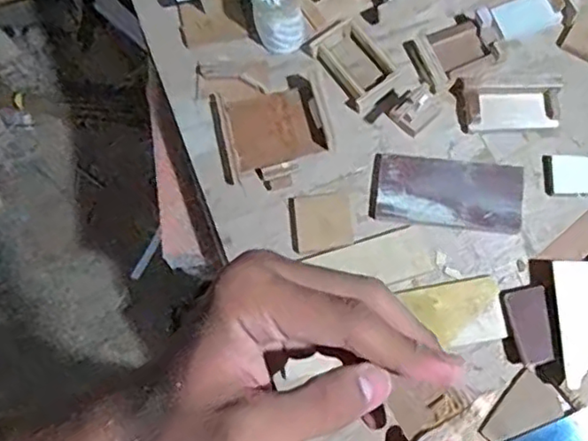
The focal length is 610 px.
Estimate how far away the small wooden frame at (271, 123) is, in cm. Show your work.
Endpoints: (215, 134), (328, 134)
Actual size: about 15.3 cm
Apparent size = 328 - 215 = 113 px
Depth = focal length * actual size / apparent size = 610 * 15.3 / 113 = 82.6 cm
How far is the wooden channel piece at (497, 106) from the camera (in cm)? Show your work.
Endpoints: (456, 105), (559, 108)
Actual size: about 14.4 cm
Apparent size = sqrt((559 - 456)^2 + (108 - 105)^2) = 103 px
Depth = focal length * actual size / apparent size = 610 * 14.4 / 103 = 85.3 cm
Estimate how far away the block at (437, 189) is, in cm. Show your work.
Endpoints: (370, 186), (522, 201)
Actual size: about 20.4 cm
Apparent size = sqrt((522 - 370)^2 + (201 - 186)^2) = 153 px
Depth = focal length * actual size / apparent size = 610 * 20.4 / 153 = 81.3 cm
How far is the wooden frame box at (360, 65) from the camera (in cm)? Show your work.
Endpoints: (330, 27), (381, 98)
Actual size: about 12.4 cm
Apparent size = sqrt((381 - 330)^2 + (98 - 27)^2) = 87 px
Depth = focal length * actual size / apparent size = 610 * 12.4 / 87 = 86.9 cm
